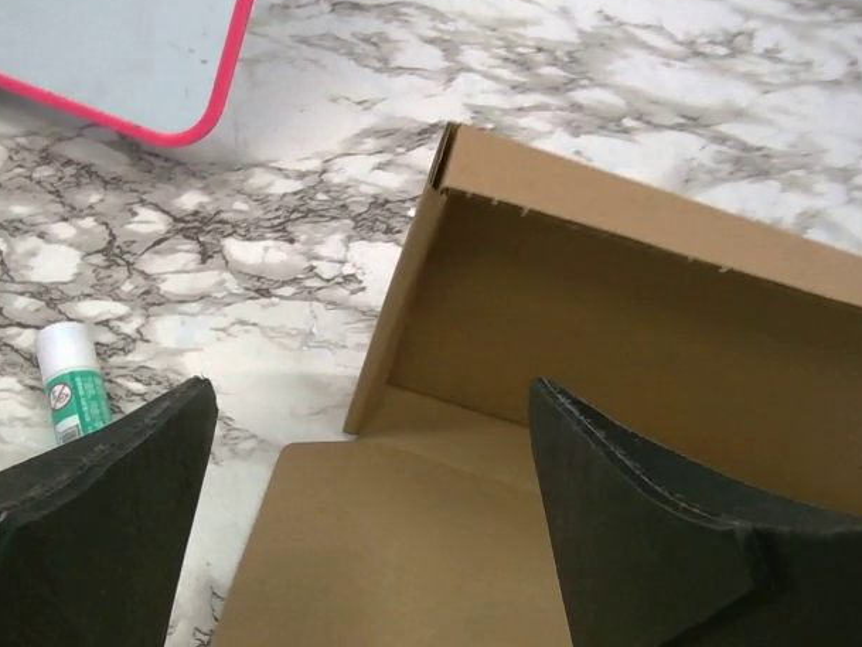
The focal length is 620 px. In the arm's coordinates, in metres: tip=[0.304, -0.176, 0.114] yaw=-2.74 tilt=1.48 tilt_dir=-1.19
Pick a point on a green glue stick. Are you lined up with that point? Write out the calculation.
Green glue stick: at (74, 385)
Spot straight below the gripper: (318, 514)
Gap right in the image ≈ -0.093 m
Gap up in the image ≈ 0.035 m
Image right, in the arm's axes = (cos(yaw), sin(yaw)) = (cos(-2.74), sin(-2.74)) = (-0.920, -0.391)
Image up, in the arm's axes = (-sin(yaw), cos(yaw)) = (0.391, -0.920)
Move = gap right × image right + gap up × image up = -0.093 × (-0.920, -0.391) + 0.035 × (0.391, -0.920) = (0.099, 0.004) m
New position = tip + move = (0.304, -0.176) + (0.099, 0.004) = (0.403, -0.172) m
Distance to move = √(0.099² + 0.004²) = 0.099 m
Lined up (within 0.02 m)? 0.099 ≥ 0.02, so no
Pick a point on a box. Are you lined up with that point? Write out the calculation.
Box: at (787, 357)
Spot straight below the gripper: (318, 514)
Gap right in the image ≈ 0.138 m
Gap up in the image ≈ 0.030 m
Image right, in the arm's axes = (cos(yaw), sin(yaw)) = (cos(-2.74), sin(-2.74)) = (-0.920, -0.391)
Image up, in the arm's axes = (-sin(yaw), cos(yaw)) = (0.391, -0.920)
Move = gap right × image right + gap up × image up = 0.138 × (-0.920, -0.391) + 0.030 × (0.391, -0.920) = (-0.115, -0.082) m
New position = tip + move = (0.304, -0.176) + (-0.115, -0.082) = (0.189, -0.258) m
Distance to move = √((-0.115)² + (-0.082)²) = 0.141 m
Lined up (within 0.02 m)? 0.141 ≥ 0.02, so no
